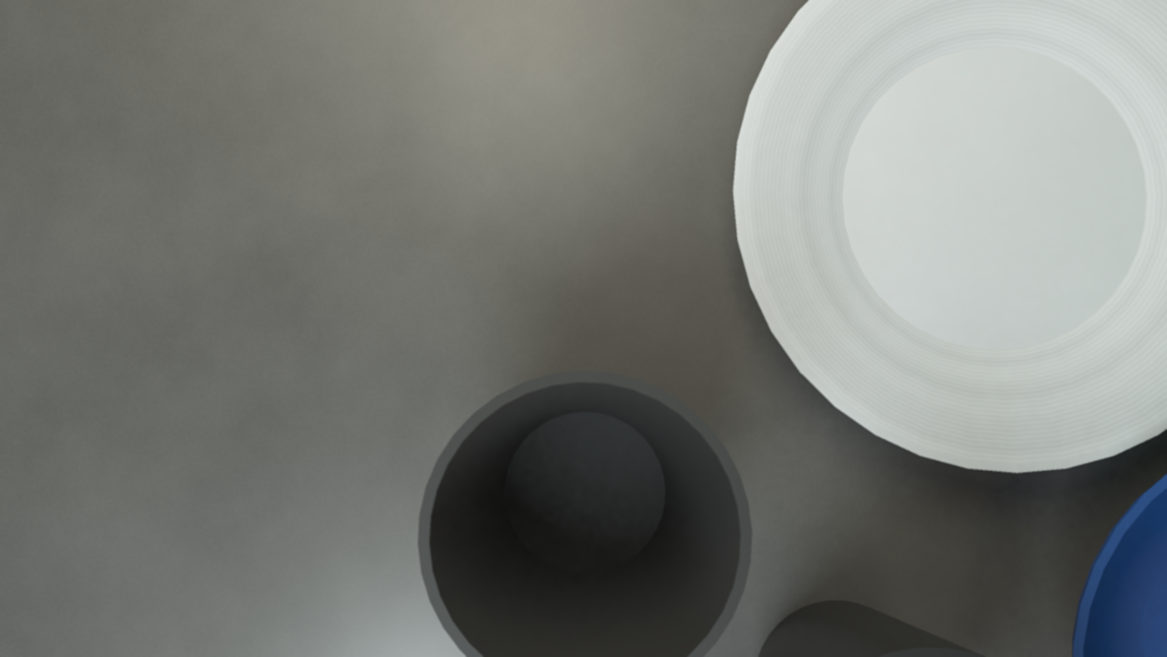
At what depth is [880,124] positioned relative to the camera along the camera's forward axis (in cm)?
32.6

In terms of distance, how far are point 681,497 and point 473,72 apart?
16.2 centimetres

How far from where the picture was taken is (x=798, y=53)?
12.33 inches

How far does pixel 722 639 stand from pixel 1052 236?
18.0 cm

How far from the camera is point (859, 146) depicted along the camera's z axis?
32.6 cm

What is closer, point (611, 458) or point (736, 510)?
point (736, 510)

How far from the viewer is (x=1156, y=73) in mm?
320

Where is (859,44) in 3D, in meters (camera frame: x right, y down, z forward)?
(0.093, -0.096, 0.319)

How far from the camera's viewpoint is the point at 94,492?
0.328 m

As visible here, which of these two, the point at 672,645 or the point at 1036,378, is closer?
the point at 672,645

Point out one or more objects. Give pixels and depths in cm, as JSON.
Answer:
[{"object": "cup", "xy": [584, 524], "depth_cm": 32.3}]

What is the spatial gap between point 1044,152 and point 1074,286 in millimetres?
47

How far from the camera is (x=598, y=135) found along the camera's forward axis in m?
0.330

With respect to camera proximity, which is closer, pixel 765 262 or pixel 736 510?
pixel 736 510

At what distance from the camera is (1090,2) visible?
1.044 feet

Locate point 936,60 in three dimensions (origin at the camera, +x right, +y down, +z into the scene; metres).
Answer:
(0.122, -0.093, 0.326)

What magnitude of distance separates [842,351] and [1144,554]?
12.6 centimetres

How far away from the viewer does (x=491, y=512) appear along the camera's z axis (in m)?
0.305
